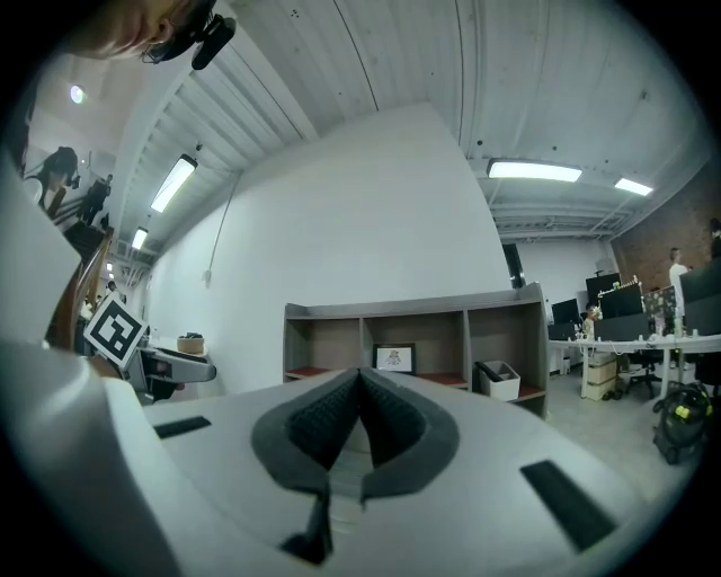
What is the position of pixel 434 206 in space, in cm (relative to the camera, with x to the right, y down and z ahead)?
(32.6, -35.2, 67.2)

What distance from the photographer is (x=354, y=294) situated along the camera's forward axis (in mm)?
692

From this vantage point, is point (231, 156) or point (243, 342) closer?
point (243, 342)

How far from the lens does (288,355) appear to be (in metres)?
0.592

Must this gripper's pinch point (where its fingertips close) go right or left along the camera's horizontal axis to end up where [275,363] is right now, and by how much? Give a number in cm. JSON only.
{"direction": "left", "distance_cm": 40.6}

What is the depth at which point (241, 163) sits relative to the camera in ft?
4.391

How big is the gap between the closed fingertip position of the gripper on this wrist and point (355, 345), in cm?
55.4

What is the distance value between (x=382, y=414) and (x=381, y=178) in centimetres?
96.2

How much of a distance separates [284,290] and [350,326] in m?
0.404

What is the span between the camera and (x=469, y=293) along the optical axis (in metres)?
0.555

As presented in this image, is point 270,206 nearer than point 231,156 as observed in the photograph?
Yes

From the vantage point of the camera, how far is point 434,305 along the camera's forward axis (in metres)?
0.558

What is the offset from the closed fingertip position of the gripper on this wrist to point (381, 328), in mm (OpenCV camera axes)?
(85, 103, 509)

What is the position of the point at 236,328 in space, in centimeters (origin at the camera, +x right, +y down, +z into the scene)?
(-75.3, 25.4, 87.9)

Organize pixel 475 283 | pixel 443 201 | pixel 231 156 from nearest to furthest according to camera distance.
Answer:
pixel 475 283, pixel 443 201, pixel 231 156

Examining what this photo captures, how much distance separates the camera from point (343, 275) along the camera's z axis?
729 millimetres

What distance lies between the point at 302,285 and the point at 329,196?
20.36 inches

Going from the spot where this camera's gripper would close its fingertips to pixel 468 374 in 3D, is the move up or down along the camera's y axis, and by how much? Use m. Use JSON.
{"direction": "down", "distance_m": 0.187}

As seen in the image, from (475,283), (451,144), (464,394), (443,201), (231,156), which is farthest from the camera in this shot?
(231,156)

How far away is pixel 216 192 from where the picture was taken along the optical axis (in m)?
1.548

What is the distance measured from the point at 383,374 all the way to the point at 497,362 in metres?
0.588

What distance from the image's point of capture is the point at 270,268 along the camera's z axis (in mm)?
882

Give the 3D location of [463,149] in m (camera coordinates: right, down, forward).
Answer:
(1.053, -1.401, 1.286)

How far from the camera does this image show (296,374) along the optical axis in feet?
1.781

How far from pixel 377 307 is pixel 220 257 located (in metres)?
1.313

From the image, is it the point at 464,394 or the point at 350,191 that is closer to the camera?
the point at 464,394

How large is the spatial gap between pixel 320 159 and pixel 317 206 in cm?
45.4
